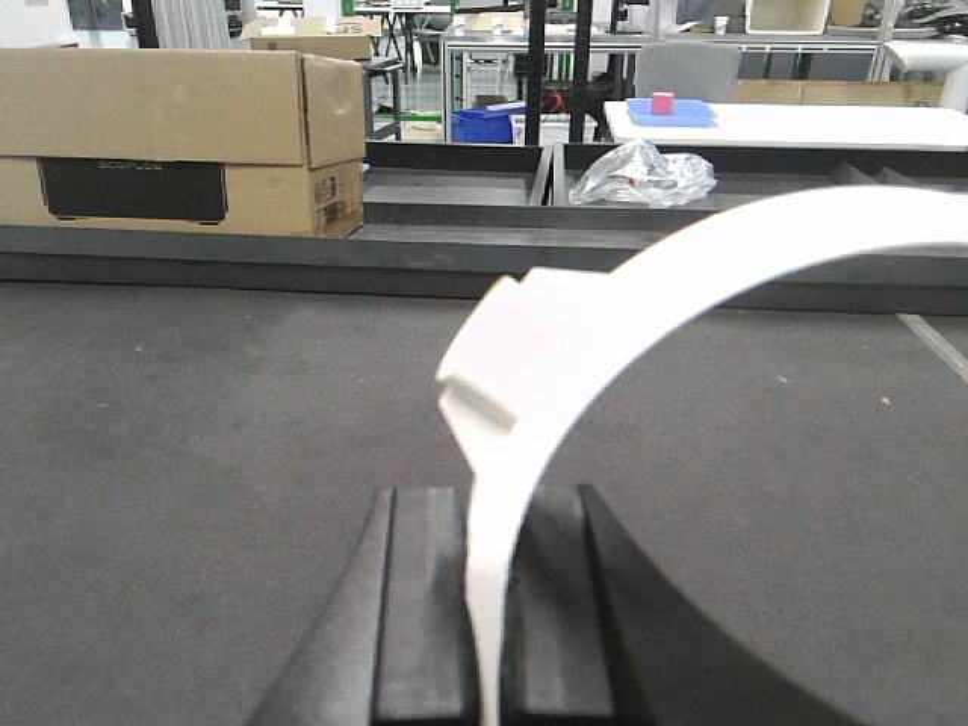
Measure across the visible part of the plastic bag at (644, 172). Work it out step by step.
Actual size: about 25.9 cm
Endpoints: (586, 171), (713, 174)
Size in pixels = sqrt((713 - 586)^2 + (174 - 171)^2) = 127 px
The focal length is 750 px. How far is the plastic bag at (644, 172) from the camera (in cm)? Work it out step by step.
Depth = focal length * actual size / size in pixels = 750 * 25.9 / 127 = 153.0 cm
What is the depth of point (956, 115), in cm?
218.6
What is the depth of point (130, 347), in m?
0.832
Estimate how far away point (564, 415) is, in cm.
8.7
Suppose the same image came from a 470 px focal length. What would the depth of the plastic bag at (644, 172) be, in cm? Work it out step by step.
Depth = focal length * actual size / size in pixels = 470 * 25.9 / 127 = 95.9 cm
